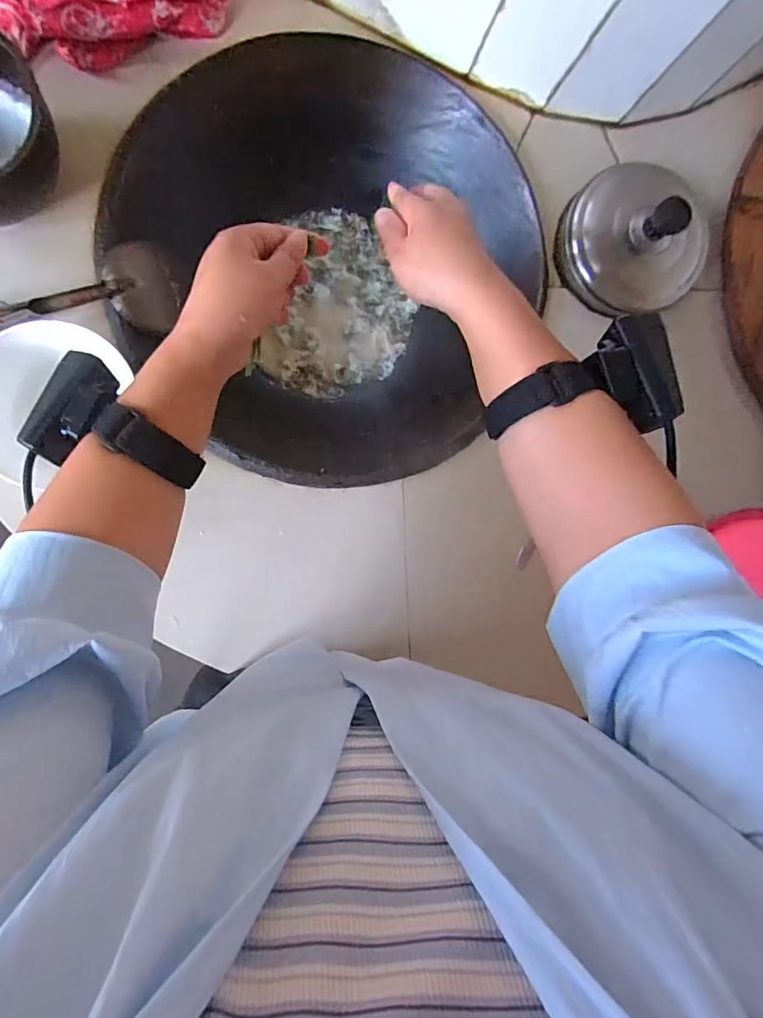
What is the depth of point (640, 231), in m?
0.510
